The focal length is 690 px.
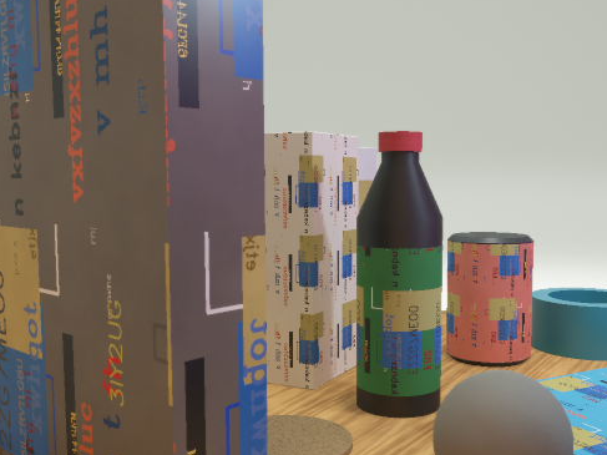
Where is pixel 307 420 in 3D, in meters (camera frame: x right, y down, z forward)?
(0.003, 0.125, 0.445)

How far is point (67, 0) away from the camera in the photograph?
31.9 centimetres

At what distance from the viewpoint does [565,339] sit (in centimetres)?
60.6

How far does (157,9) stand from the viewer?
10.75 inches

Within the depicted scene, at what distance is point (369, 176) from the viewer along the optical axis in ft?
2.140

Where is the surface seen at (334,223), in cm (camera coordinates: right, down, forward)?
(2.5, -0.3, 54.3)

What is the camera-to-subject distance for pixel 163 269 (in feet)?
0.920

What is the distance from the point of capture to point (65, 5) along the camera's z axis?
321mm

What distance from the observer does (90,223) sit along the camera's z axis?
12.51 inches

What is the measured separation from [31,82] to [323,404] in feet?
0.929

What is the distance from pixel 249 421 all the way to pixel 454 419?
0.310ft

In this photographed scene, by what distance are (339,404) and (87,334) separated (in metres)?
0.219

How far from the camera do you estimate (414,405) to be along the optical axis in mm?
458

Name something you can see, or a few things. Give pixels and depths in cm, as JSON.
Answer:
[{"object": "ball", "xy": [502, 441], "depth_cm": 29.9}, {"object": "box", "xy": [310, 256], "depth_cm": 51.4}, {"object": "bottle", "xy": [399, 286], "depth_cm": 45.2}]
